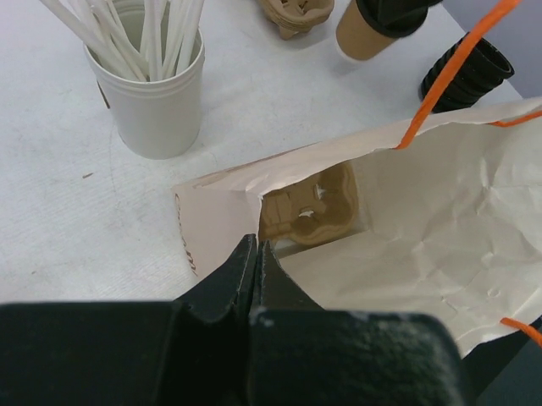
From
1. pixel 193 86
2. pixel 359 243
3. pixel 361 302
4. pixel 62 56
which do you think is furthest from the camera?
pixel 62 56

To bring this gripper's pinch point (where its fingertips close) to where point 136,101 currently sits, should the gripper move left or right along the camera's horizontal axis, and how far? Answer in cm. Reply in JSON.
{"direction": "left", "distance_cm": 12.0}

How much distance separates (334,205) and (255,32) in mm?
328

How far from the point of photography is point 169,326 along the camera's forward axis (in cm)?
3.5

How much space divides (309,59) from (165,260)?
0.380m

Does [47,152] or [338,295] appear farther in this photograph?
[47,152]

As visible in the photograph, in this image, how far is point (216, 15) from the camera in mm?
520

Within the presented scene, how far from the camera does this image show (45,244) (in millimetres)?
370

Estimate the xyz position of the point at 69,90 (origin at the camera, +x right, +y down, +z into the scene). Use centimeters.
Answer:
(-26.2, -15.4, 43.3)

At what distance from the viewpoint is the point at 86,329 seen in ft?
0.104

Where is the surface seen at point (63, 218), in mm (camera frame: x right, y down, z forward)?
(-239, 14, 383)

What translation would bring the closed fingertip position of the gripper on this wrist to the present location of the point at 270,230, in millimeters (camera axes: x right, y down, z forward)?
(6, 8, 210)

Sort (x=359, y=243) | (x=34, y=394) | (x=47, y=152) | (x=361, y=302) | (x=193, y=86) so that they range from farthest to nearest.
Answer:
(x=47, y=152) > (x=359, y=243) > (x=193, y=86) > (x=361, y=302) > (x=34, y=394)

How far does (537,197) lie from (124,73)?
0.361 m

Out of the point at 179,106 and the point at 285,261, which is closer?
the point at 179,106

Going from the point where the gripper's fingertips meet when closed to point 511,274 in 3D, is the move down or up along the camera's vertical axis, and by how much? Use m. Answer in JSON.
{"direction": "down", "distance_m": 0.031}

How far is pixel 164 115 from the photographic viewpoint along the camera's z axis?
0.341 m

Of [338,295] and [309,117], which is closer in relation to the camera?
[338,295]

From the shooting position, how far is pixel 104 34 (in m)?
0.295

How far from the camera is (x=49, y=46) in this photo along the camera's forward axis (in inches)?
17.54

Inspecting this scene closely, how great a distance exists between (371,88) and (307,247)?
0.312 m

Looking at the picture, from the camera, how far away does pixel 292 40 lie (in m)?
0.536

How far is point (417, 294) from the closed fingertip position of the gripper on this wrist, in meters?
0.199

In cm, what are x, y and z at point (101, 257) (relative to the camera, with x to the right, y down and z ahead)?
(-19.3, 5.8, 37.9)

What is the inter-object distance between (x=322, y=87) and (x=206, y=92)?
18.0 cm

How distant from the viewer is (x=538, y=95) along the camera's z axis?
2.069 ft

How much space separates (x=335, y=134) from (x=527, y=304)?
0.335m
